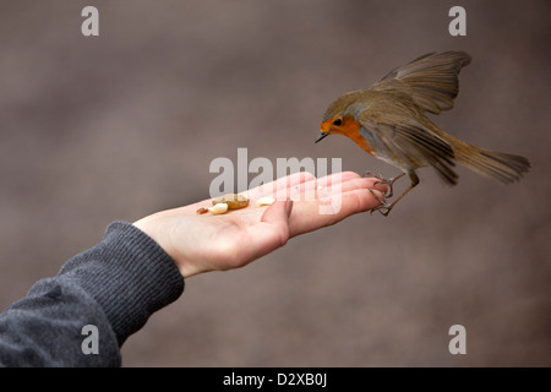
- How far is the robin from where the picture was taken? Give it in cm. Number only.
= 52.6
